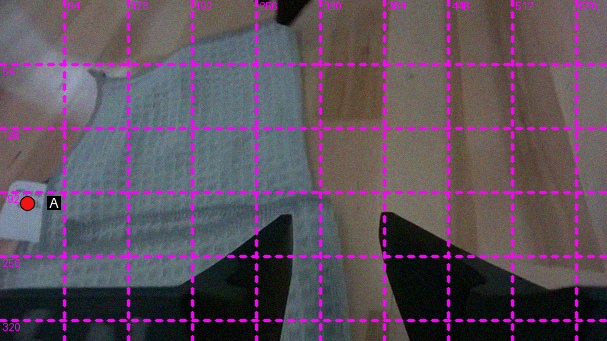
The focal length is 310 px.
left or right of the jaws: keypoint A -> left
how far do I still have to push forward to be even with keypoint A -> approx. 77 mm
